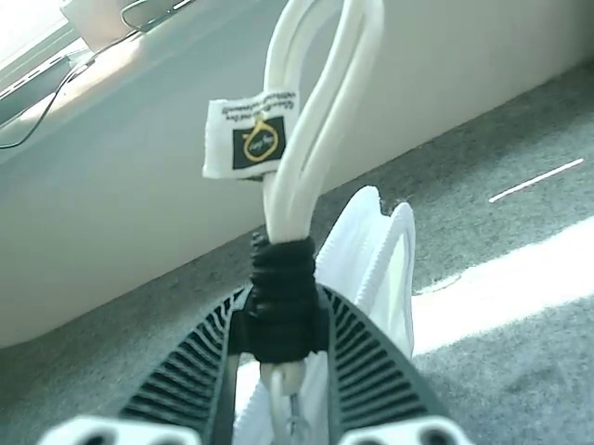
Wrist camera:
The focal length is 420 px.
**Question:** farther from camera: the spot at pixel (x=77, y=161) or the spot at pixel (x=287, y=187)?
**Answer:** the spot at pixel (x=77, y=161)

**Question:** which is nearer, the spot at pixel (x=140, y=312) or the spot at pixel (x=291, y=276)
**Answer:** the spot at pixel (x=291, y=276)

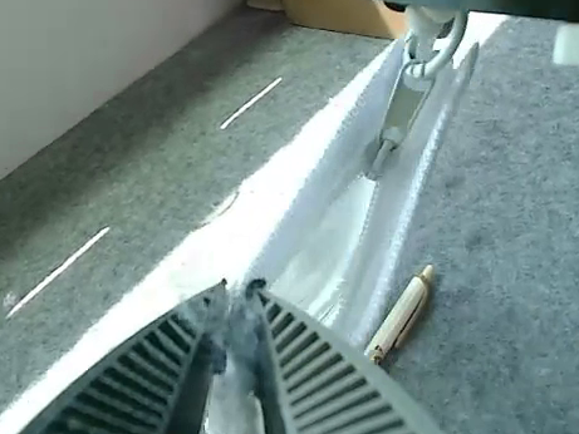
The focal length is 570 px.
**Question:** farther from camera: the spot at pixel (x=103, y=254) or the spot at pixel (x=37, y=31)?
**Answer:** the spot at pixel (x=37, y=31)

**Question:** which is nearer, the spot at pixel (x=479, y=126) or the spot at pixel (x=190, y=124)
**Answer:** the spot at pixel (x=479, y=126)

